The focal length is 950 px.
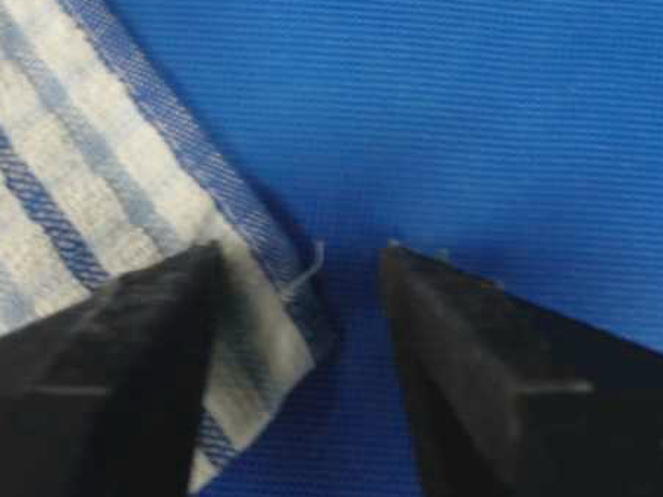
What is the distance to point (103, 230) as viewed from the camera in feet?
0.550

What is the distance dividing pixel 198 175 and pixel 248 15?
1.31 inches

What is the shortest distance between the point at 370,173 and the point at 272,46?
0.101ft

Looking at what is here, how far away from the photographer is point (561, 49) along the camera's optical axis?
18.2cm

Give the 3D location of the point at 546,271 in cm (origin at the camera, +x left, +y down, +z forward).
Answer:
(-3.9, 0.4, 17.5)

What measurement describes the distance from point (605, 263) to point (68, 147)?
0.327 feet

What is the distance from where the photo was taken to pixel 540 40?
0.182m

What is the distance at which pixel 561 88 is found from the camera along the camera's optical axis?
182 mm

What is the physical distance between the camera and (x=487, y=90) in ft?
0.596

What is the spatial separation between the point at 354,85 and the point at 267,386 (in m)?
0.059

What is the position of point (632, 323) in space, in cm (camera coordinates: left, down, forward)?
(-5.4, 1.3, 17.4)

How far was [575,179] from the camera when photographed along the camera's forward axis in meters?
0.180

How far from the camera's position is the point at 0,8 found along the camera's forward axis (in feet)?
0.570

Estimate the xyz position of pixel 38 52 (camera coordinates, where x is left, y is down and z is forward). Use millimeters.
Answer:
(54, -36, 173)

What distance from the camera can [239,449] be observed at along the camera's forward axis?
0.538ft

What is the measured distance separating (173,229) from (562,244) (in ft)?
0.233

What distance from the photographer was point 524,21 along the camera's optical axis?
0.183 meters

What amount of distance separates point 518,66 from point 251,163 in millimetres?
54
